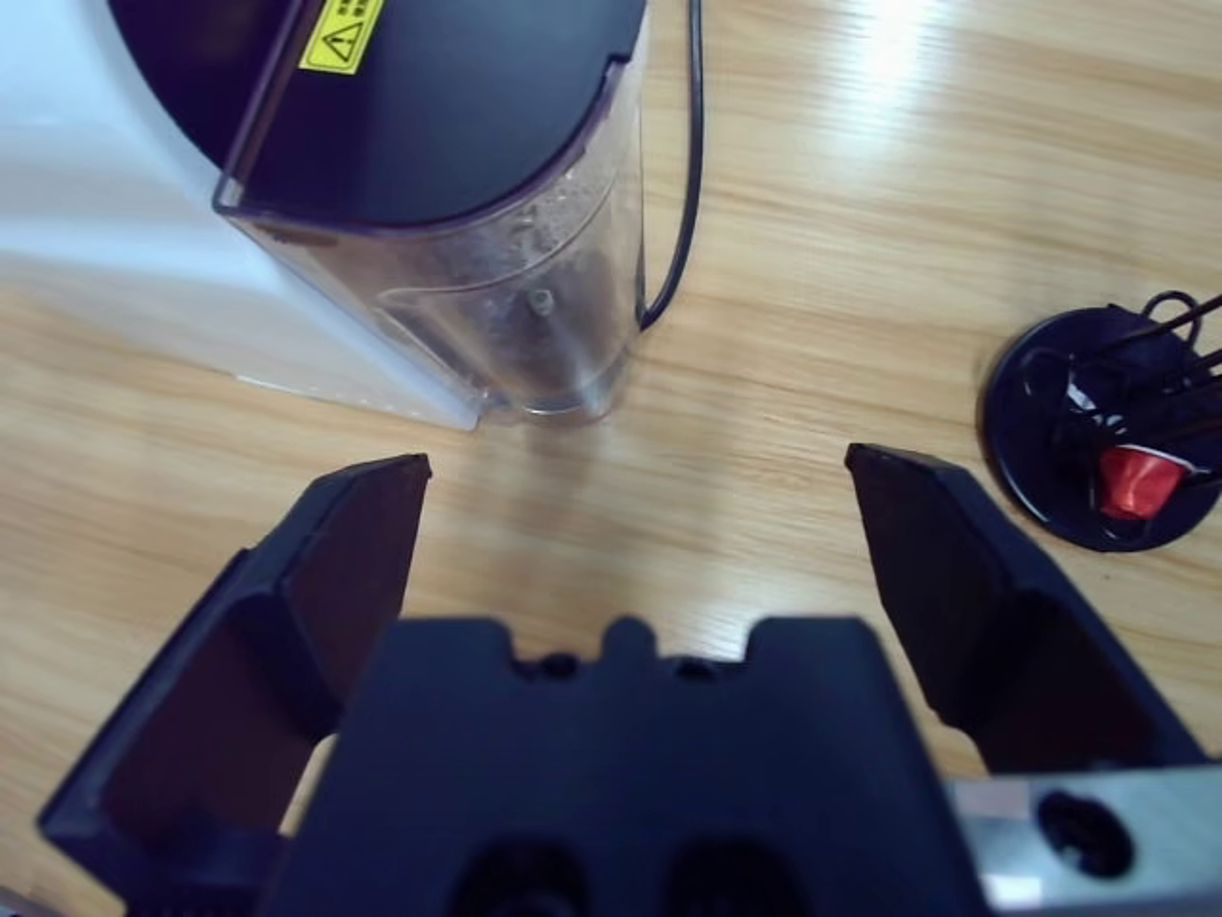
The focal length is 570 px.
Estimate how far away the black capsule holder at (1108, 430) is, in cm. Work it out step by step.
Physical size ≈ 11.1 cm
Opposite edges: (1099, 308), (1099, 551)
Apparent size = 551 - 308 = 243 px
Distance from the camera = focal length · physical size / apparent size = 570 · 11.1 / 243 = 26.0 cm
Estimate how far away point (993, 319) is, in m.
0.268
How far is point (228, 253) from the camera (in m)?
0.122
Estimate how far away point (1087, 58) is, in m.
0.283
